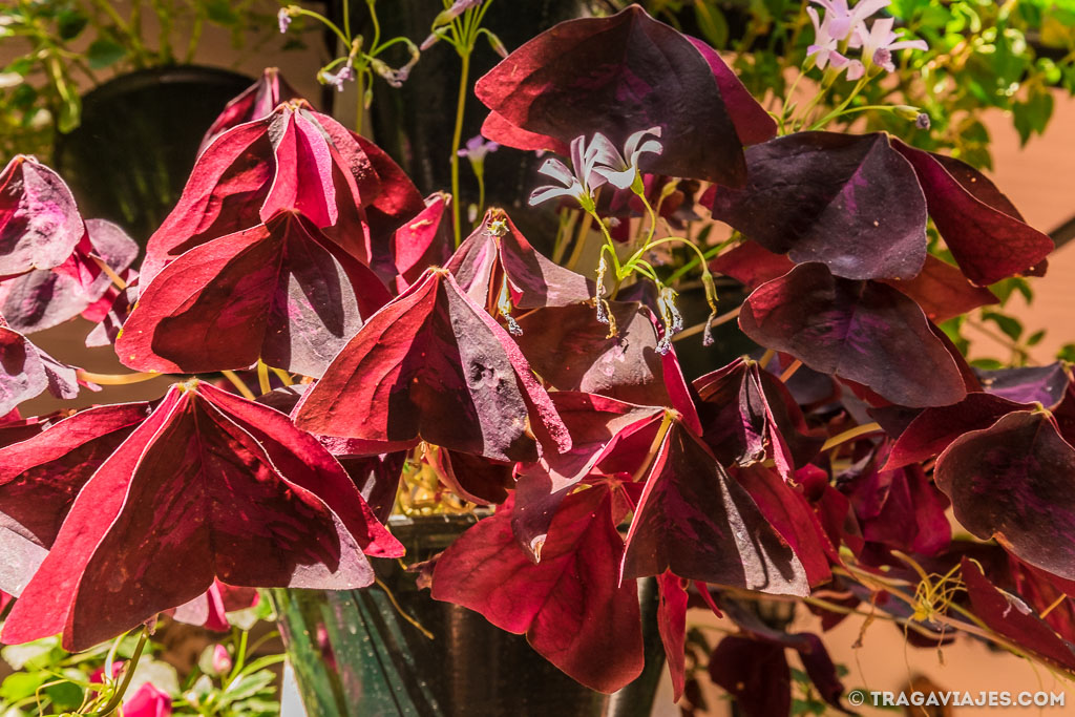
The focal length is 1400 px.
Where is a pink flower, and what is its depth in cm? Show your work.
Location: (882, 43)
Opposite edges: (850, 42), (928, 45)
Apparent size = sqrt((928 - 850)^2 + (45 - 42)^2) = 78 px
True size ≈ 1.7 cm
Depth = focal length * true size / apparent size = 1400 * 1.7 / 78 = 30.5 cm
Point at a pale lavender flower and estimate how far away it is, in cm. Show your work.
Location: (581, 174)
Opposite edges: (531, 206), (611, 142)
Apparent size = sqrt((611 - 531)^2 + (206 - 142)^2) = 102 px
True size ≈ 2.0 cm
Depth = focal length * true size / apparent size = 1400 * 2.0 / 102 = 27.5 cm
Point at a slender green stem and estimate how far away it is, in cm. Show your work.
Location: (458, 139)
Opposite edges: (456, 244), (464, 42)
Apparent size = sqrt((464 - 456)^2 + (244 - 42)^2) = 202 px
True size ≈ 4.9 cm
Depth = focal length * true size / apparent size = 1400 * 4.9 / 202 = 34.0 cm
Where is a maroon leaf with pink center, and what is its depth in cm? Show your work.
Location: (434, 379)
Opposite edges: (328, 368), (547, 395)
Apparent size = sqrt((547 - 328)^2 + (395 - 368)^2) = 221 px
True size ≈ 3.9 cm
Depth = focal length * true size / apparent size = 1400 * 3.9 / 221 = 24.7 cm
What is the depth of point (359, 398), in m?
0.247
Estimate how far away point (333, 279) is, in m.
0.271
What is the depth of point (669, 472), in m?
0.259
